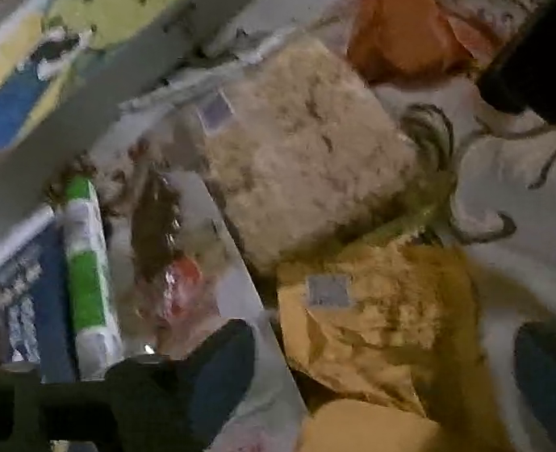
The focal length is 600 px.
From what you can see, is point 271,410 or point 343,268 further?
point 343,268

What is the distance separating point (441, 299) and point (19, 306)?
16.8 cm

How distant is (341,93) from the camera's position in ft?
0.772

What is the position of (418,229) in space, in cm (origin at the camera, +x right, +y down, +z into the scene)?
(4.8, 0.1, 20.3)

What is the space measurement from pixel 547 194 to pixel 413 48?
90 mm

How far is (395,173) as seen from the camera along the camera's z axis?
210mm

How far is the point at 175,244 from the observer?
0.723 ft

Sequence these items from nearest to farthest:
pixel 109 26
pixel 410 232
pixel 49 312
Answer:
pixel 410 232, pixel 49 312, pixel 109 26

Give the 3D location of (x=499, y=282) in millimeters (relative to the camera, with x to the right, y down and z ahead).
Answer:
(67, 18, 175)

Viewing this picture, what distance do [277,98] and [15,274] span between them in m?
0.138

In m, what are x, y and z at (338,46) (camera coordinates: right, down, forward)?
(0.026, -0.082, 0.267)

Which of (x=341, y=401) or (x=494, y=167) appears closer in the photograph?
(x=341, y=401)

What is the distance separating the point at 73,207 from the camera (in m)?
0.266

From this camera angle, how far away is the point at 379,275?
0.188 m

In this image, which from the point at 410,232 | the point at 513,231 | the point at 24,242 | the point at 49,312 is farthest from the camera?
the point at 24,242

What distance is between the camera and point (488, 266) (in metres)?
0.181

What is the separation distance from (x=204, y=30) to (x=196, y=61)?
0.82 inches

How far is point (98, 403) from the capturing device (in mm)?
93

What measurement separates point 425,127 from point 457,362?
0.306 feet

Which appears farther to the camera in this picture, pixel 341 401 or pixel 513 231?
pixel 513 231

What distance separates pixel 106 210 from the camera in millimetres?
281

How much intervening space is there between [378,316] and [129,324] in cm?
8.8

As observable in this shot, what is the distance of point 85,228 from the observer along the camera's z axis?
0.252 m
